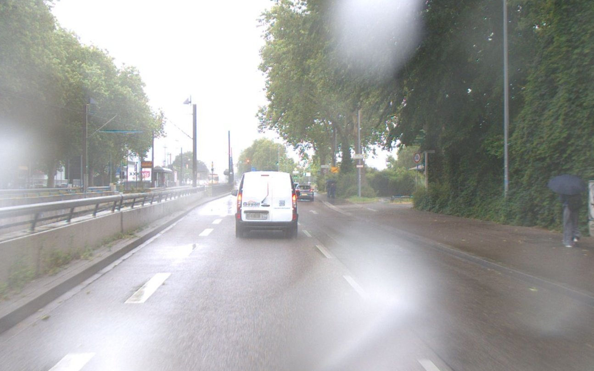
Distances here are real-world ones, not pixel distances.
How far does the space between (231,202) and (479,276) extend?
840 centimetres

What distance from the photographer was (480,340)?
300 inches

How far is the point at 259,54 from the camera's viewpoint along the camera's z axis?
65.0 meters

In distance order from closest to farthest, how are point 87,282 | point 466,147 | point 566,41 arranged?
point 87,282 < point 566,41 < point 466,147

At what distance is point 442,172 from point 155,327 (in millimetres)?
33931

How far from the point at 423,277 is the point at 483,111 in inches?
694

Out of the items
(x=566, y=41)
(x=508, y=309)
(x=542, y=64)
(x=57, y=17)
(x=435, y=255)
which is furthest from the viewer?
(x=57, y=17)

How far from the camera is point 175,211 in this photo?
107ft

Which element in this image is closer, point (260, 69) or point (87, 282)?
point (87, 282)

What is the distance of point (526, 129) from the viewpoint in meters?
23.0

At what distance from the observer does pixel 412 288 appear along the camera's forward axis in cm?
1117

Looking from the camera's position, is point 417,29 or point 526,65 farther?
point 417,29

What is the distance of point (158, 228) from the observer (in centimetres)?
2252

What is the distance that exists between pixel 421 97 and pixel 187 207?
504 inches

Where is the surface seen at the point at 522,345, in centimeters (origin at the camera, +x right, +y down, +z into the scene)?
(221, 149, 733)

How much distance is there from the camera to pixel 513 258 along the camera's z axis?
49.1ft

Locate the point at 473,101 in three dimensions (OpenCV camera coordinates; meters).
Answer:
(6.87, -3.14, 29.08)

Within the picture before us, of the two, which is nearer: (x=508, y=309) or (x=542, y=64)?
(x=508, y=309)

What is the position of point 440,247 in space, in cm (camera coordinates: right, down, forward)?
(364, 150, 1886)

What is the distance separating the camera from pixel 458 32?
28488 millimetres

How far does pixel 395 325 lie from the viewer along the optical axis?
816 cm

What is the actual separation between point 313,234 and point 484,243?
541 centimetres

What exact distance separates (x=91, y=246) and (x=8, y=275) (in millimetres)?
4600
